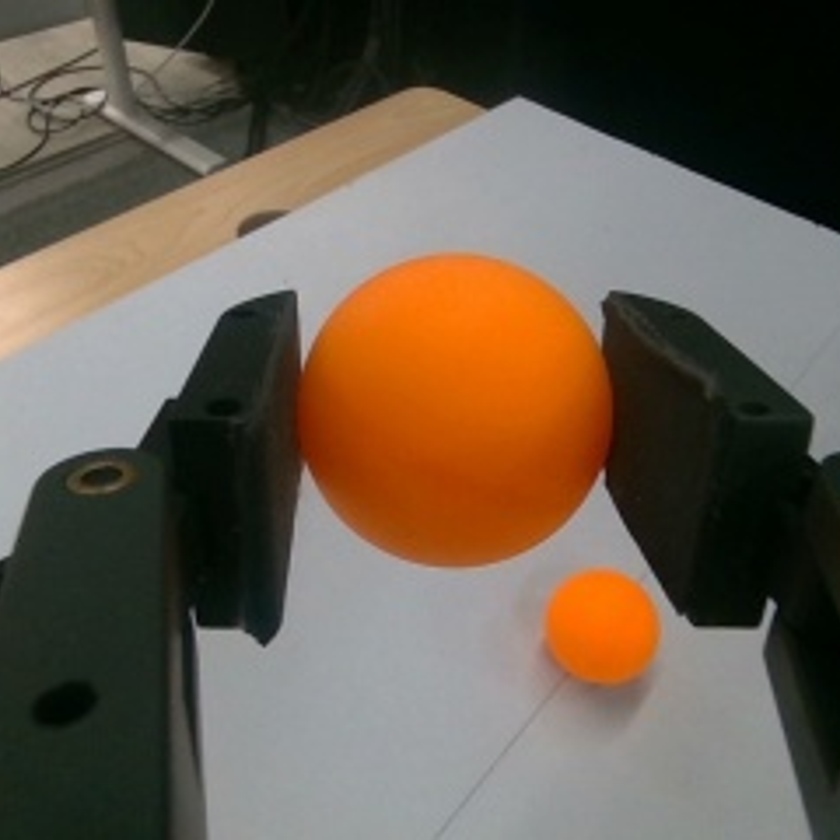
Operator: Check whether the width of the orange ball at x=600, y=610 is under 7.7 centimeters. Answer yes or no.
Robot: Yes
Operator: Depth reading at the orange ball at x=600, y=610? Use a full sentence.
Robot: The estimated depth of the orange ball at x=600, y=610 from the camera is 26 centimeters.
